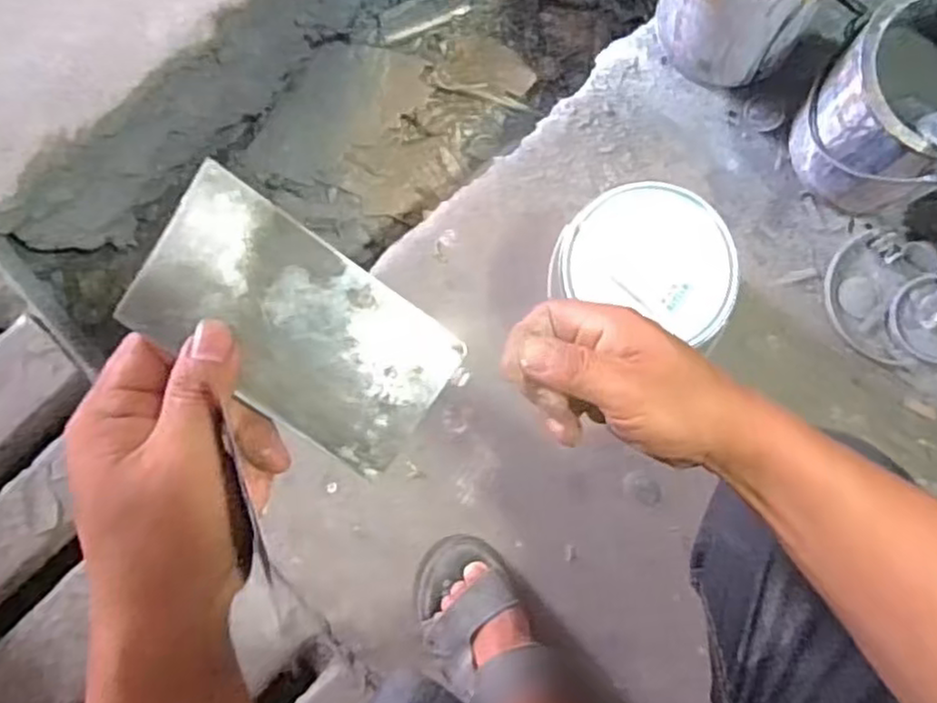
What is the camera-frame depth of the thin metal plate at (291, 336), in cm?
31.2
